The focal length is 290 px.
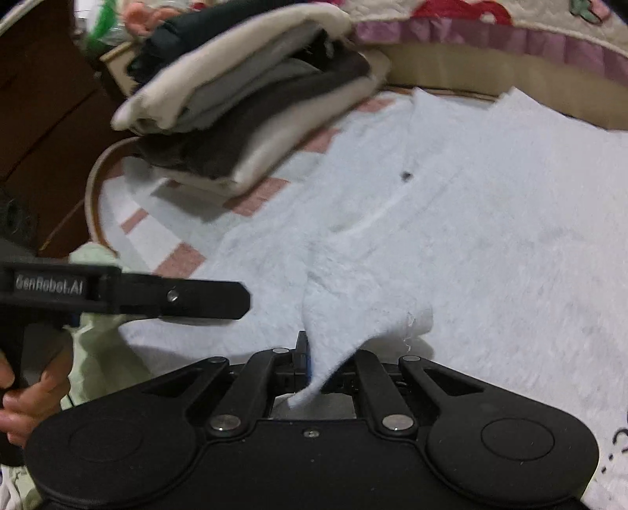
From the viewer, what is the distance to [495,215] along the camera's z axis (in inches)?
7.73

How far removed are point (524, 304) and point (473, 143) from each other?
19.6cm

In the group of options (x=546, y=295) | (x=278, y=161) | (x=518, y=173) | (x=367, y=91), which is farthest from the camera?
(x=367, y=91)

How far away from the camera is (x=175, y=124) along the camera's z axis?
0.268 m

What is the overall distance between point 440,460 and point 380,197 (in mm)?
246

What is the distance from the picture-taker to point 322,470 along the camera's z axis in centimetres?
4.4

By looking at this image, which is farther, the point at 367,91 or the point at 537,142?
the point at 367,91

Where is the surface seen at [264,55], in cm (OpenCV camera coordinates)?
(-5.7, -27.0, 28.6)

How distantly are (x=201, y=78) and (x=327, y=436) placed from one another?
32.9 centimetres

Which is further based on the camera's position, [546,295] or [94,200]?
[94,200]

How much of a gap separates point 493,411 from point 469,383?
0.053ft

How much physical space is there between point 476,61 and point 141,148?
1.814 ft

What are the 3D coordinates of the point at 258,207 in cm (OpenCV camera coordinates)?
(-5.8, -7.4, 32.1)

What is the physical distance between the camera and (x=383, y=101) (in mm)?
419

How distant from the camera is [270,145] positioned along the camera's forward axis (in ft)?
1.127

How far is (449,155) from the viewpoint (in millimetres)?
257

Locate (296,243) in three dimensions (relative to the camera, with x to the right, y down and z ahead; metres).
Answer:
(-0.012, -0.026, 0.251)

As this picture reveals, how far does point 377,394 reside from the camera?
2.66 inches

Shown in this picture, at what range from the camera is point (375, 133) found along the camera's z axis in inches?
13.58

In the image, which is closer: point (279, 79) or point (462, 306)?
point (462, 306)

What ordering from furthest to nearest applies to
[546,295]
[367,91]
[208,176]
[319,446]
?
1. [367,91]
2. [208,176]
3. [546,295]
4. [319,446]

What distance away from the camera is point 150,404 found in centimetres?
5.8

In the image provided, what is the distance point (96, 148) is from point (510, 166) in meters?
0.736
